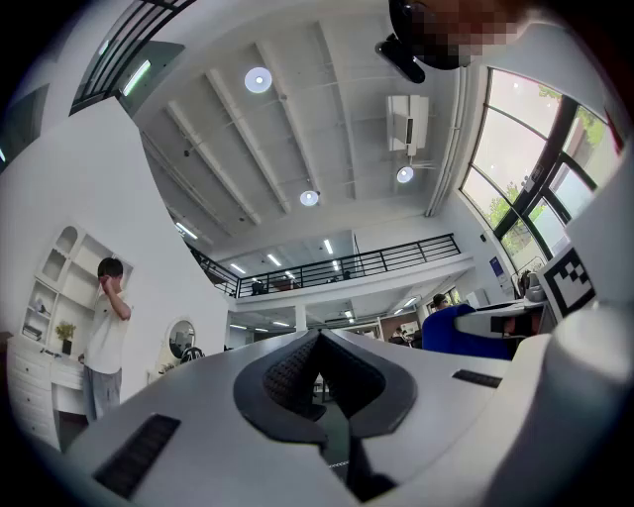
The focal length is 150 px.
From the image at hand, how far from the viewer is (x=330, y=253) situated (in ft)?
25.188

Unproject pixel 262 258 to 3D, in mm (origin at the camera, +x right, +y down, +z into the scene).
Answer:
(-2892, 192, 7662)

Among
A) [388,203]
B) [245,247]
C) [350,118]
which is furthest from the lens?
[245,247]

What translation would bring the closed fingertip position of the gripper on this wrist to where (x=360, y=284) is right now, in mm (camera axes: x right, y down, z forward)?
(1201, 766, 3919)

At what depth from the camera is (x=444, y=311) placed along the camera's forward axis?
0.164m

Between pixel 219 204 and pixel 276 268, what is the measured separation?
4.595m

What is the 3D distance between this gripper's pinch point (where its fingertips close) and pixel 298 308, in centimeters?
445.1

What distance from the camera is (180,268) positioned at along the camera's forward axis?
1932 mm

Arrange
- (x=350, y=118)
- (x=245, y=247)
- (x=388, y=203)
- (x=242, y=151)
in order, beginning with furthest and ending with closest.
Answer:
(x=245, y=247)
(x=388, y=203)
(x=242, y=151)
(x=350, y=118)

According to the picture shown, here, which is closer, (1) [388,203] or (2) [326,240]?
(1) [388,203]

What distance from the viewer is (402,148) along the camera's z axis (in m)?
3.196

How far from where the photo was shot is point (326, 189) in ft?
18.396

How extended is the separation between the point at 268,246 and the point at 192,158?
14.705ft

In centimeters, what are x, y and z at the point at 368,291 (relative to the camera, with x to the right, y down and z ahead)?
(141.0, 99.8, 392.4)

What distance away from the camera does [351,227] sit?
18.059 feet

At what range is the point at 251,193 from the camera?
5558 millimetres

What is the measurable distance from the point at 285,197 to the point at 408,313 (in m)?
8.487

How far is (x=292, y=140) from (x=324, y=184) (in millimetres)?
1977

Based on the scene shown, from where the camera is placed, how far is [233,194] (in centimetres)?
518.0

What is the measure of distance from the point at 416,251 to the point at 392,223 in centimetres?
143.5

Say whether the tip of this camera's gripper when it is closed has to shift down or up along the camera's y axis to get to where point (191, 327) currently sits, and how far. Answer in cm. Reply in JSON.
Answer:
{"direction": "down", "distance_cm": 109.6}

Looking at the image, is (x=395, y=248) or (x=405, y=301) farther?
(x=405, y=301)

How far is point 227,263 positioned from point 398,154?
368.60 inches

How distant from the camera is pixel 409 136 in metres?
2.578

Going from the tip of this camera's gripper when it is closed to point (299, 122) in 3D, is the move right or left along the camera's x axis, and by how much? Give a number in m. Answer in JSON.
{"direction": "left", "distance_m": 0.509}

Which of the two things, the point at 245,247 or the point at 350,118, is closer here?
the point at 350,118

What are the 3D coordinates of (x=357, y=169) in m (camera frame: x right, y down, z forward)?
(1.420, -3.007, 4.737)
